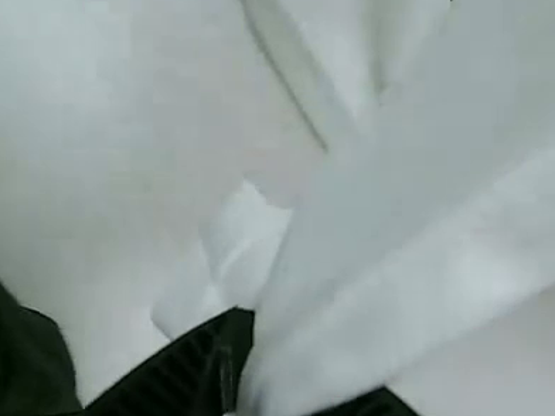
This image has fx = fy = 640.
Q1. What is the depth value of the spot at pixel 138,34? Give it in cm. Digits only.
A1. 26

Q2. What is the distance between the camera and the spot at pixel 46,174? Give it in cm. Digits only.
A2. 27

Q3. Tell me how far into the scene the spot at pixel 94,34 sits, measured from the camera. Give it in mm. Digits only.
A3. 262

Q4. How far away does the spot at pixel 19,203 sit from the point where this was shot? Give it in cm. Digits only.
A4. 28

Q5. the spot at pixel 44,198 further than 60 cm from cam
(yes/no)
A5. No.

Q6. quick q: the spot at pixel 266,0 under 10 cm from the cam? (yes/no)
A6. No.

